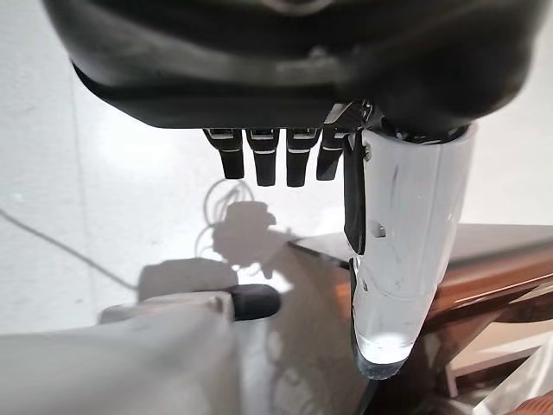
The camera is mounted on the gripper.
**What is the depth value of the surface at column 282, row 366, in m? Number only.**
0.522

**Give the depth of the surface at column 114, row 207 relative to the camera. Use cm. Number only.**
53.3

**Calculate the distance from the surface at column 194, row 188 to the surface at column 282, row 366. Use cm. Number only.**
37.7

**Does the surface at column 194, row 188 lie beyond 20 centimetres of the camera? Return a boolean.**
True

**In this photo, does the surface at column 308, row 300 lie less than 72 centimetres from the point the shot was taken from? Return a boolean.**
True

